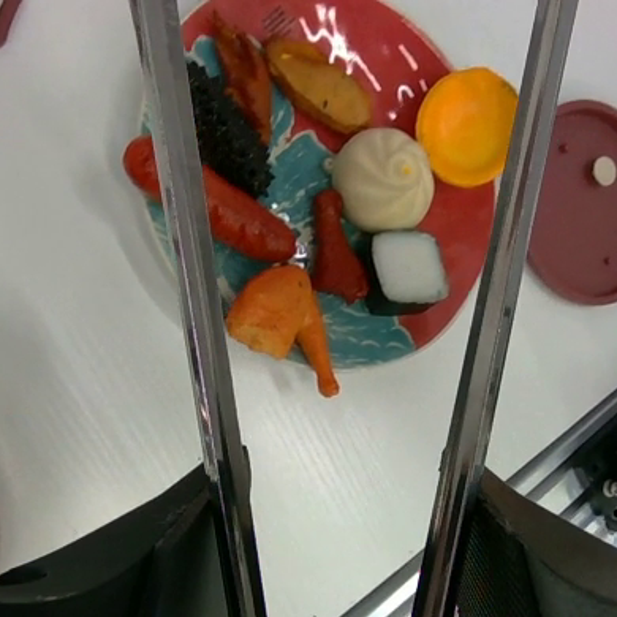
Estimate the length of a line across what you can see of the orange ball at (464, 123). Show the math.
True span ≈ 6.7 cm
Edge pixels: (452, 186), (476, 66)
Apparent span = √((476 − 452)² + (186 − 66)²) = 122 px
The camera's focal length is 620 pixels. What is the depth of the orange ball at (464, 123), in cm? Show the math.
Depth = focal length × true span / apparent span = 620 × 6.7 / 122 = 34.0 cm
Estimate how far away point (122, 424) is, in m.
0.313
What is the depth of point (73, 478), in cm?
30.3
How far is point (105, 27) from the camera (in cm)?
30.9
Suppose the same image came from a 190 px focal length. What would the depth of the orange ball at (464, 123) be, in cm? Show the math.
Depth = focal length × true span / apparent span = 190 × 6.7 / 122 = 10.4 cm
